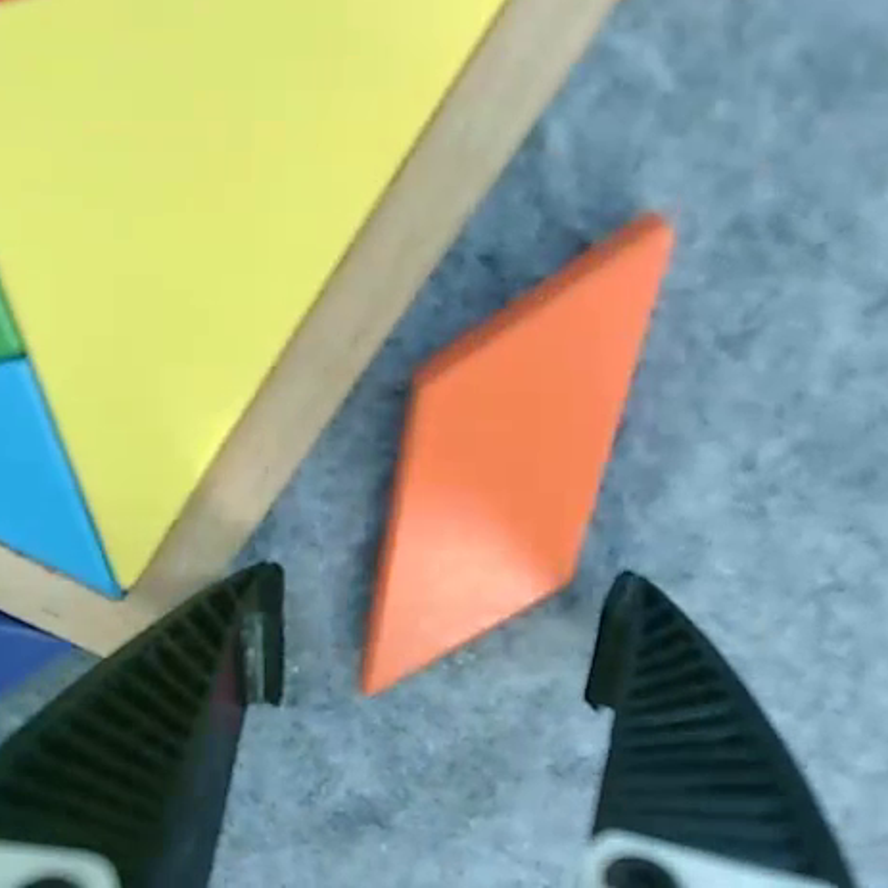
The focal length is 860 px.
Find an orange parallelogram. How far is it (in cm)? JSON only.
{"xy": [518, 449], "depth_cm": 10.9}
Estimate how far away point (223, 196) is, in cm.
9.5
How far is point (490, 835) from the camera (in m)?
0.146
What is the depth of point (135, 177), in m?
0.094
